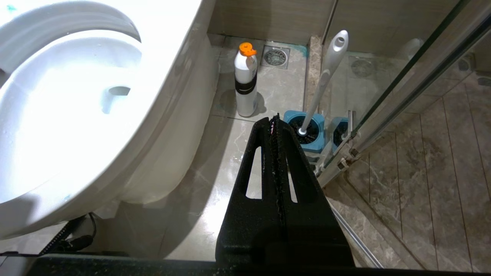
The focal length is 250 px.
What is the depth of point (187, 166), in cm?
72.2
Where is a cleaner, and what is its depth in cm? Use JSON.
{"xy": [245, 82], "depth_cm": 63.6}
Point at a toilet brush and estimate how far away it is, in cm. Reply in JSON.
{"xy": [326, 72], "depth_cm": 39.5}
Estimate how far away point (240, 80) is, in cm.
63.5
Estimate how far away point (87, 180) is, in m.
0.31
